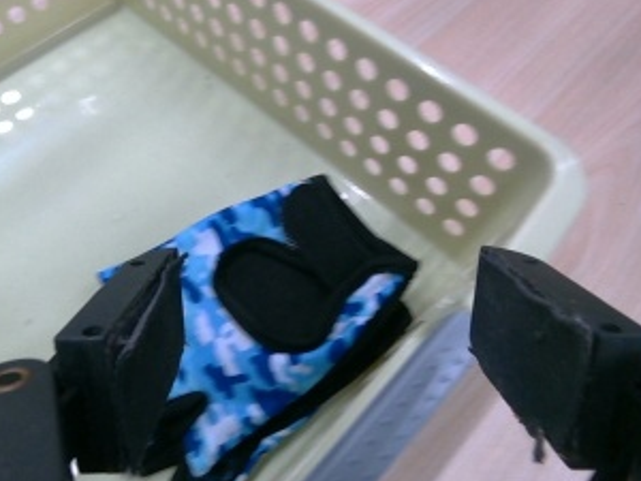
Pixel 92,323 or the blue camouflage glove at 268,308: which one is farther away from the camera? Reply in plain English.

Of pixel 92,323 and the blue camouflage glove at 268,308, the one sitting further away is the blue camouflage glove at 268,308.

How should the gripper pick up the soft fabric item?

Pinch a fold and lift gently

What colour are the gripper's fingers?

Black

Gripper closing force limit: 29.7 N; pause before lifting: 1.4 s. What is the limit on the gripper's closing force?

The closing force limit is 29.7 N.

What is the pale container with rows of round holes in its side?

It is a plastic basket.

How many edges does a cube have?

A cube has twelve edges.

